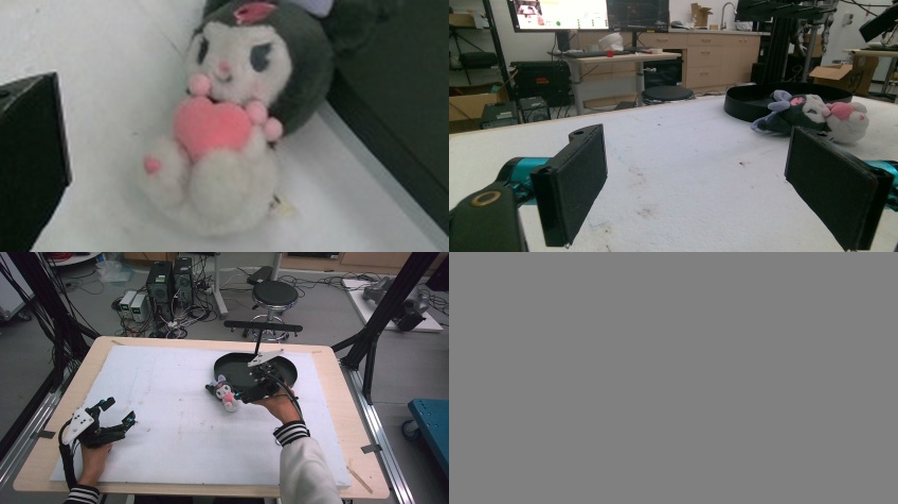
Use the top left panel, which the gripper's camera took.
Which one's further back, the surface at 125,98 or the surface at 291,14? The surface at 125,98
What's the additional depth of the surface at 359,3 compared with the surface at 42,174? 0.126m
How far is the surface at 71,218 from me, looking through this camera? 0.220m
